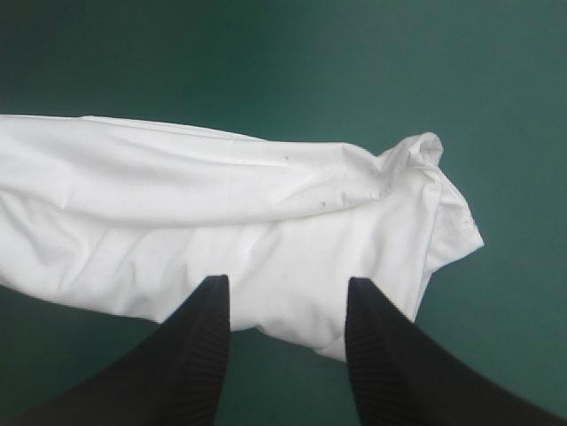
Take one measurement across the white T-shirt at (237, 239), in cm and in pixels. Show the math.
Physical size: about 14.0 cm
Endpoints: (233, 329), (243, 136)
Size in pixels = sqrt((243 - 233)^2 + (329 - 136)^2) = 193 px
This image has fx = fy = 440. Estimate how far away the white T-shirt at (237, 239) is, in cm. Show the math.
Depth = focal length * physical size / size in pixels = 440 * 14.0 / 193 = 31.9 cm
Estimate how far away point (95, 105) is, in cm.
37.2
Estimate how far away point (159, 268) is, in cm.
33.3
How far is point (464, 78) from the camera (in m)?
0.311
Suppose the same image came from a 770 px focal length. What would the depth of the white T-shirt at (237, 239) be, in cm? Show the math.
Depth = focal length * physical size / size in pixels = 770 * 14.0 / 193 = 55.9 cm
